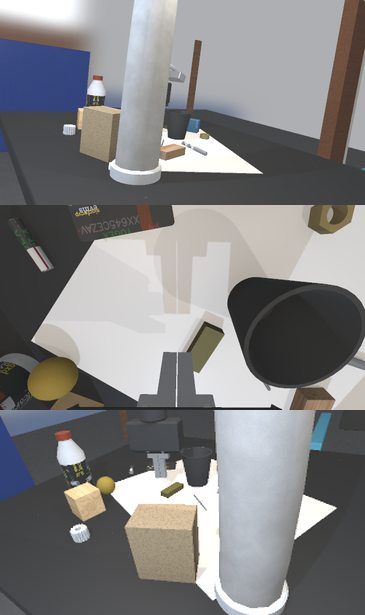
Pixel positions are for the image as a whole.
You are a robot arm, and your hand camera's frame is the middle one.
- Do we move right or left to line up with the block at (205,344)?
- right
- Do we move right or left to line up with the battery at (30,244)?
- left
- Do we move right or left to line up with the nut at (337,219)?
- right
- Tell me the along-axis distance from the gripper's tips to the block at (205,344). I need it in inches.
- roughly 0.8in
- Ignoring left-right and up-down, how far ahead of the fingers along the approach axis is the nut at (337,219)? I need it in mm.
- roughly 24mm
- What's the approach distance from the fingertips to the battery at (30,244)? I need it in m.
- roughly 0.022m
